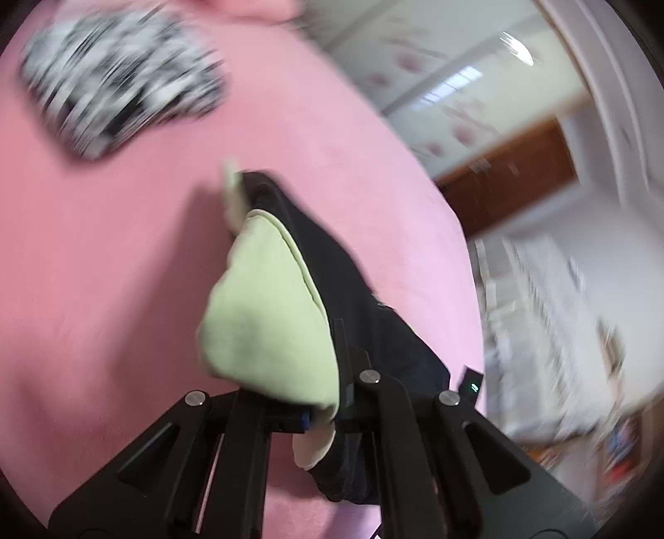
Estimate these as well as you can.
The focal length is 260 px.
Question: In this image, which is closer: the point at <252, 369> or the point at <384, 86>?
Answer: The point at <252, 369>.

Question: For this image, determine the depth of the point at <513, 346>. In mm, please.
Answer: Approximately 1279mm.

Question: How far is the point at <174, 412> to the point at <384, 86>? In mm, please.
Answer: Approximately 2597mm.

Question: For this image, determine the depth of the point at <264, 406>. In mm, please.
Answer: Approximately 70mm.

Question: Depth to the point at <222, 423>, please. In mm, please.
Answer: Approximately 67mm.

Question: camera to the point at <174, 412> distance pls
In mm, please.
Answer: Approximately 61mm.

